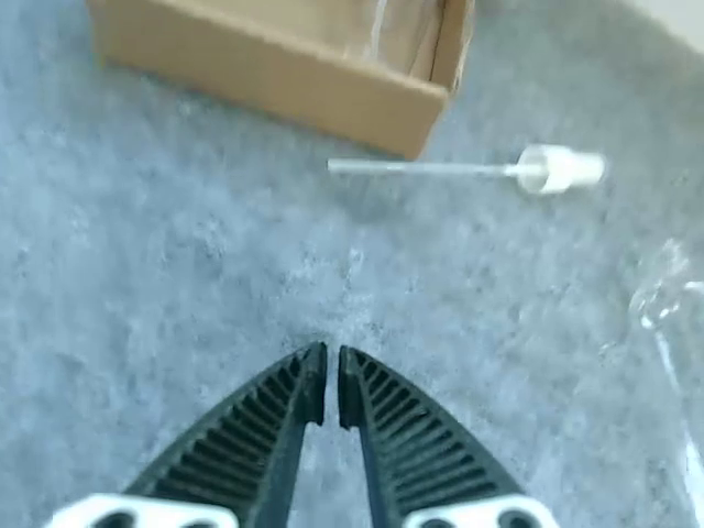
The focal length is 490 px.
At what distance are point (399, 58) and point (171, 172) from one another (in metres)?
0.141

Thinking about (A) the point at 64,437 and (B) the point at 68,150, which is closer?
(A) the point at 64,437

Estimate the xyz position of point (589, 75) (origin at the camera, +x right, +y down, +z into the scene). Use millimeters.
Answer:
(140, -118, 311)

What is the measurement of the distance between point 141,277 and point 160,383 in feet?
0.130

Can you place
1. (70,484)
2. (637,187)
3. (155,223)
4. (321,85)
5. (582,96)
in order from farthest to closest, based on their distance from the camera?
(582,96)
(637,187)
(321,85)
(155,223)
(70,484)

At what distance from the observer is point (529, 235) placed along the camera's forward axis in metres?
0.232

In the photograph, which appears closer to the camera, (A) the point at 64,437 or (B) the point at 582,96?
(A) the point at 64,437

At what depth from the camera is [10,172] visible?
0.607 ft

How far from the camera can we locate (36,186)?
185 millimetres

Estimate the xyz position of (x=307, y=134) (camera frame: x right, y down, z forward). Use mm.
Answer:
(-27, -60, 230)

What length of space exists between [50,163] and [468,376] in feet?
0.589

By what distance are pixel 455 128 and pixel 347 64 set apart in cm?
8.1

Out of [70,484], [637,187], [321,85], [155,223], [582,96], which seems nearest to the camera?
[70,484]

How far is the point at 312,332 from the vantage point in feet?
0.595

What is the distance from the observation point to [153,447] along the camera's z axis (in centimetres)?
15.1

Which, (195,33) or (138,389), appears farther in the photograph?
(195,33)

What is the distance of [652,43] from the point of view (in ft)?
1.148

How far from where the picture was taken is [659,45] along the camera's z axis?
350 millimetres

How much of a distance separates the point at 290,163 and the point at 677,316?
0.621ft

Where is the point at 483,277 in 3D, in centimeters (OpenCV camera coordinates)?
(5.1, 0.6, 21.3)

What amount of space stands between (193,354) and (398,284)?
0.270 ft

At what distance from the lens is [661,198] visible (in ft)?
0.881

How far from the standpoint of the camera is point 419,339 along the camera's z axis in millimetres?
191
